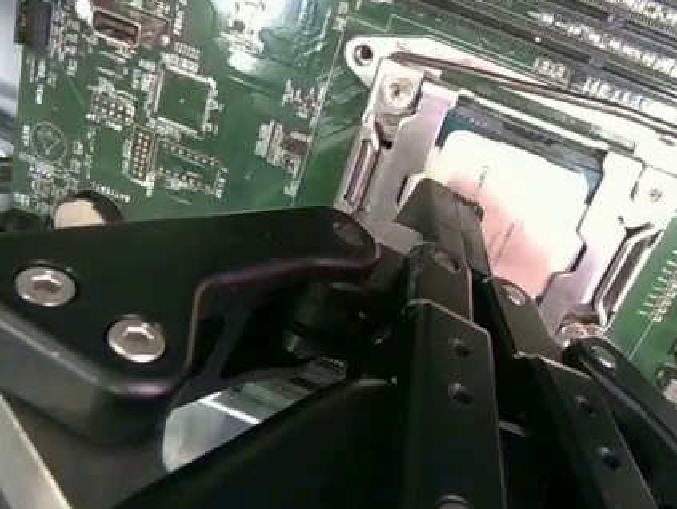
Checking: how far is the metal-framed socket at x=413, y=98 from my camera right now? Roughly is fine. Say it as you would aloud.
Six inches.
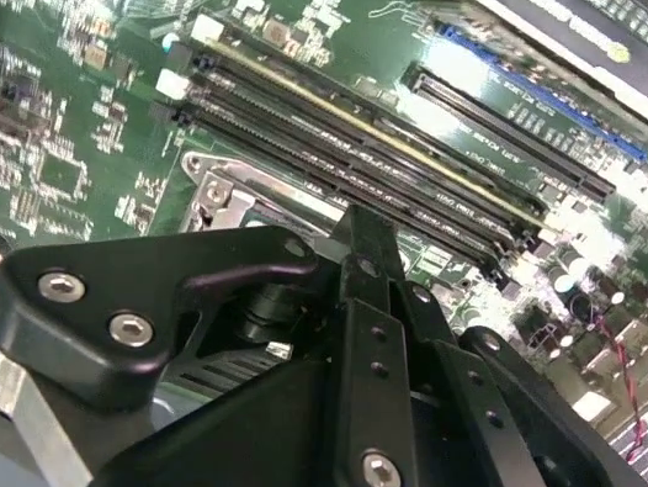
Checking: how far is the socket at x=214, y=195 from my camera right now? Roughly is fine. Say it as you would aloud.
Eight inches.
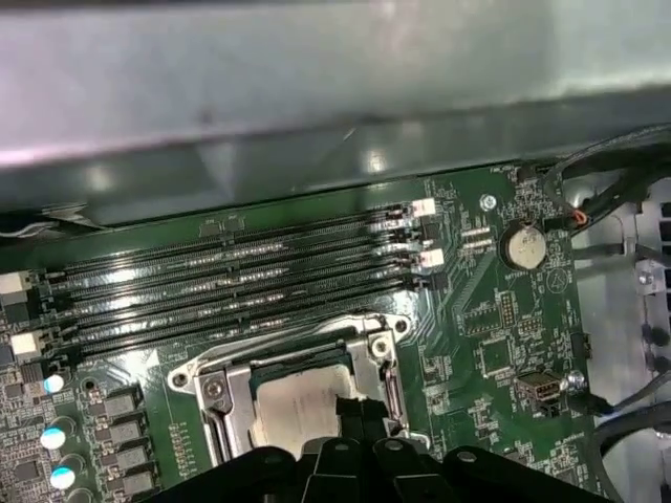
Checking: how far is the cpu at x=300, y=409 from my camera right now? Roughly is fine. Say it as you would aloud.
Seven inches.
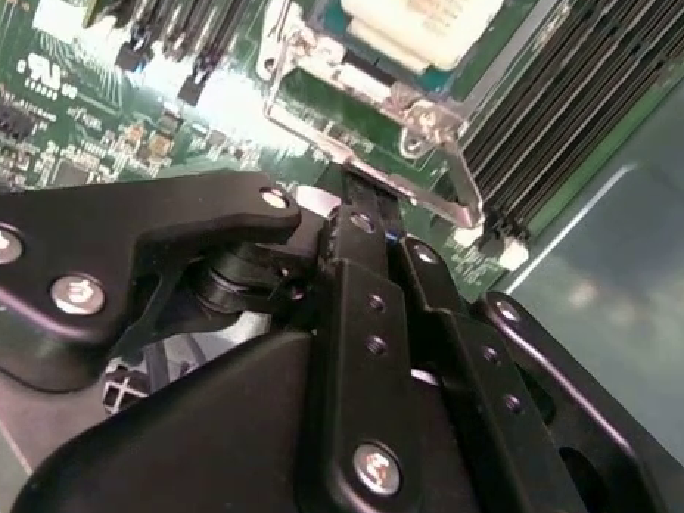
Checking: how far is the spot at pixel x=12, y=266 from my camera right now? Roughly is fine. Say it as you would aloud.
Three inches.
